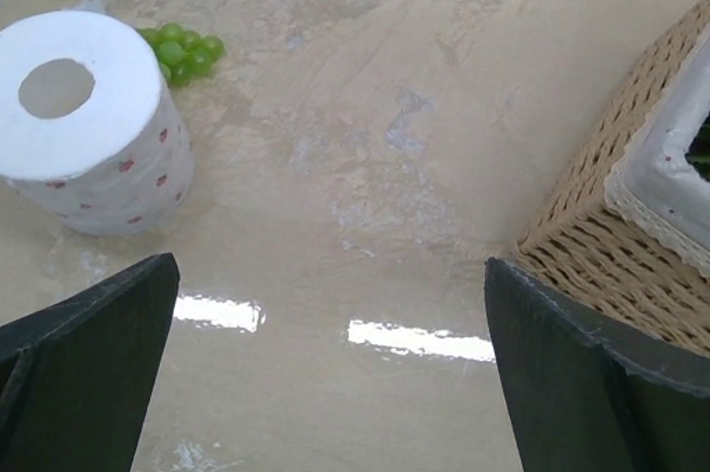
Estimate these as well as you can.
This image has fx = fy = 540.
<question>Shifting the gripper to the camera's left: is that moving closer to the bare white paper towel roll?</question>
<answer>yes</answer>
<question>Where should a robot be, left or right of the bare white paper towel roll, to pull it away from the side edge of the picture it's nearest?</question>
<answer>right</answer>
